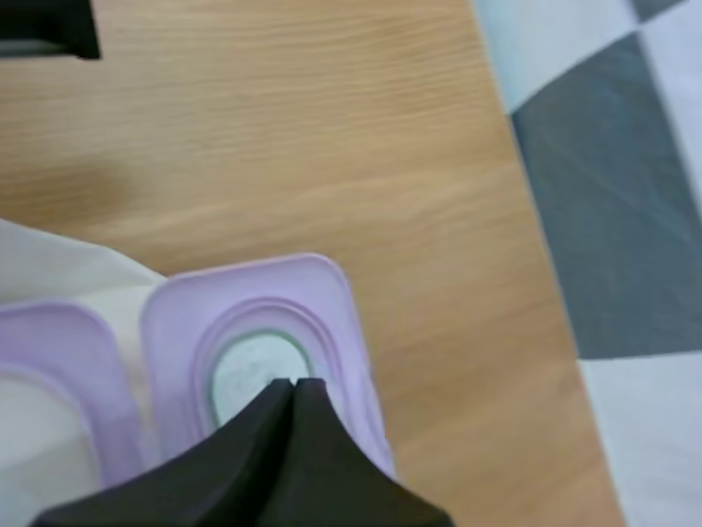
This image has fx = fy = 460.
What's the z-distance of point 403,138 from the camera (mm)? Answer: 247
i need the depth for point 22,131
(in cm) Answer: 17.8
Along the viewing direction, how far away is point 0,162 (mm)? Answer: 174
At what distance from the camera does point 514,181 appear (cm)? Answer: 27.2
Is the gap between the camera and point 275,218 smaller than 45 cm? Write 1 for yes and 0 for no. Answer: 1
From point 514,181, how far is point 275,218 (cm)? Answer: 14.6
